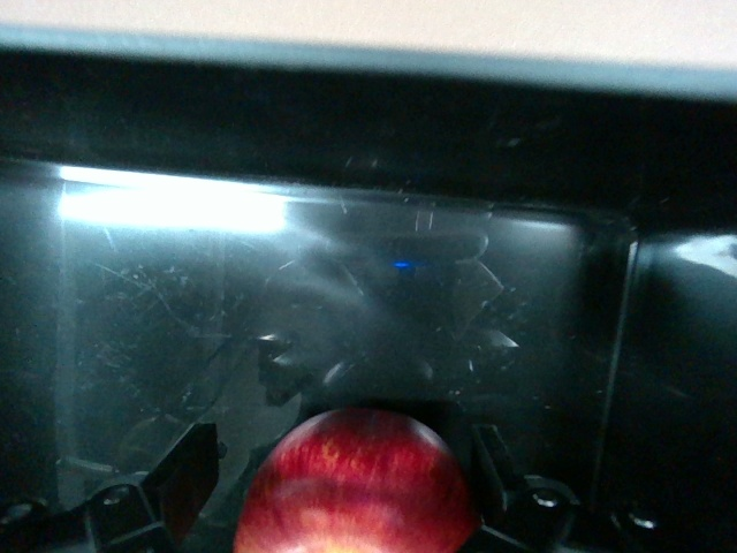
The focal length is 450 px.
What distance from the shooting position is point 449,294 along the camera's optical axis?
6.49 inches

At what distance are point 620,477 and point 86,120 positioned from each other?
0.198m

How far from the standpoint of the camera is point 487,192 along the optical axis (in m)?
0.154

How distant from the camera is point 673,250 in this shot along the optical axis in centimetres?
14.2

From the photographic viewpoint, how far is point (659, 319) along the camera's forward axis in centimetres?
14.4

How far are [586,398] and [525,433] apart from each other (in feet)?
0.085

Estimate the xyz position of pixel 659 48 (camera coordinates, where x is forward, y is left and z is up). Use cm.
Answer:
(14.9, -9.7, 7.8)

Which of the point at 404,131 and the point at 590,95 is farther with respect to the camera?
the point at 404,131

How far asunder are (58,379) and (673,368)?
23.0 centimetres

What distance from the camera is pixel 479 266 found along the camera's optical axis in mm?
163

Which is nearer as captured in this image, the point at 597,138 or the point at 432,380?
the point at 597,138

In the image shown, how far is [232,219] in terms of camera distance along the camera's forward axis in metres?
0.171

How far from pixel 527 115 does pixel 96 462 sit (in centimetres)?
20.9

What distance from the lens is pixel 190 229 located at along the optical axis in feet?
0.570

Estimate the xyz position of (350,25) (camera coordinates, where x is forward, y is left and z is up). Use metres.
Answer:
(0.159, 0.008, 0.092)

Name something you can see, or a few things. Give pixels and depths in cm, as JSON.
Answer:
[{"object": "tray floor", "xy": [173, 334], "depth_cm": 17.8}, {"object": "red apple", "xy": [358, 485], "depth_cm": 10.8}]

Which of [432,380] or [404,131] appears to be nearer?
[404,131]

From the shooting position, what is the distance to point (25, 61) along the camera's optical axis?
0.080m
